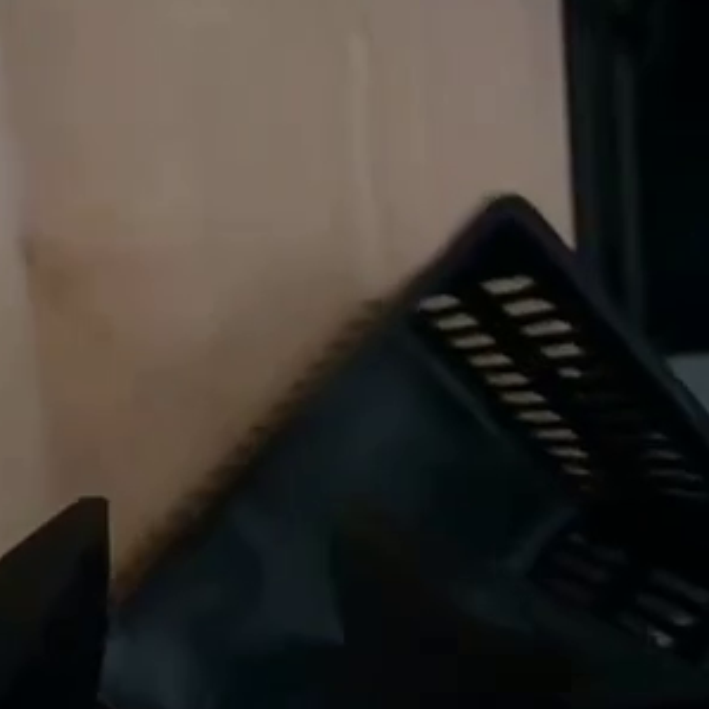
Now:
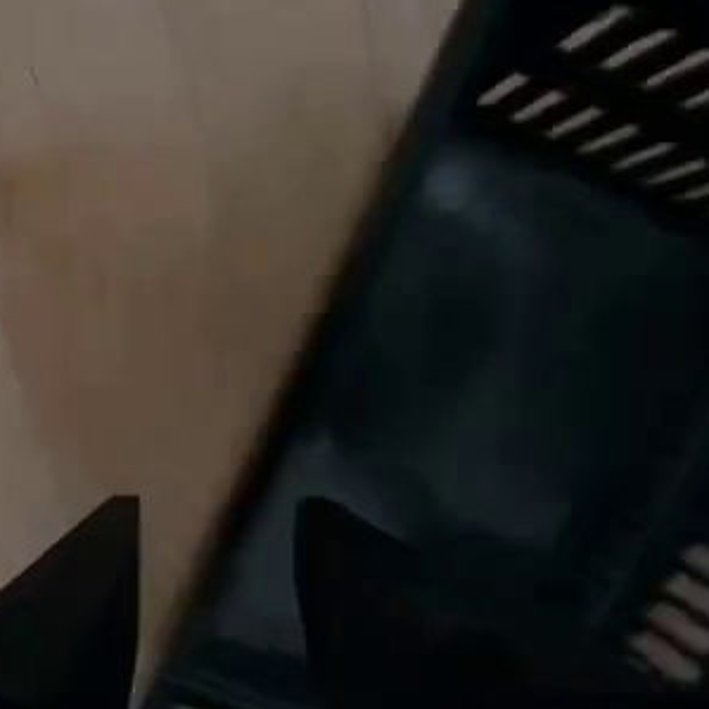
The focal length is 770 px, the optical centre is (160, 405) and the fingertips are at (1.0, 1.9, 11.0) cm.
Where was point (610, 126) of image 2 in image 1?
[492, 351]
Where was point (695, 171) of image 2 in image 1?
[533, 401]
